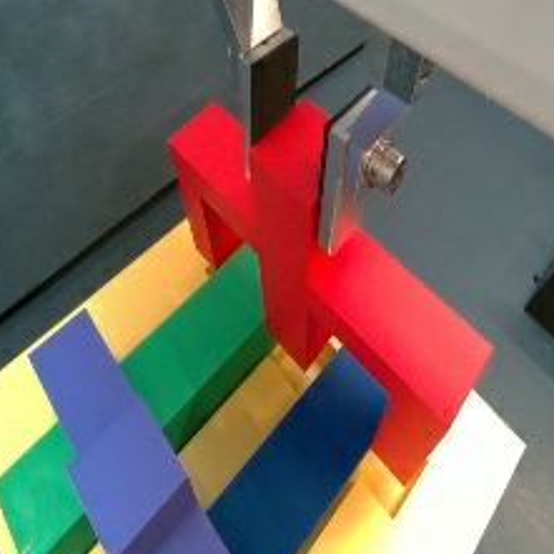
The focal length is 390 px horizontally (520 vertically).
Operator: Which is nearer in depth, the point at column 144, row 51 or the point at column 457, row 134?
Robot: Should be the point at column 144, row 51.
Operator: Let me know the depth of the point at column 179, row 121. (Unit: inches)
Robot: The point at column 179, row 121 sits about 14.1 inches away.
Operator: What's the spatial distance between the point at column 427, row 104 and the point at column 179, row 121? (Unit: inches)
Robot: Roughly 10.9 inches in a straight line.
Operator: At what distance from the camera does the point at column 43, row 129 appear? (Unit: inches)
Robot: It's roughly 11.8 inches from the lens.
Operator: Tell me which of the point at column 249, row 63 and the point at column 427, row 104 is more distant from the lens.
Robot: Looks like the point at column 427, row 104.
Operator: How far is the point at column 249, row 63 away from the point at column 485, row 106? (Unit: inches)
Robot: Close to 16.4 inches.
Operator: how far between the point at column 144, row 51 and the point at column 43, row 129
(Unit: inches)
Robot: They're about 3.8 inches apart.
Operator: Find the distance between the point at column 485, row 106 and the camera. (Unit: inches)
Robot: The depth is 17.5 inches.
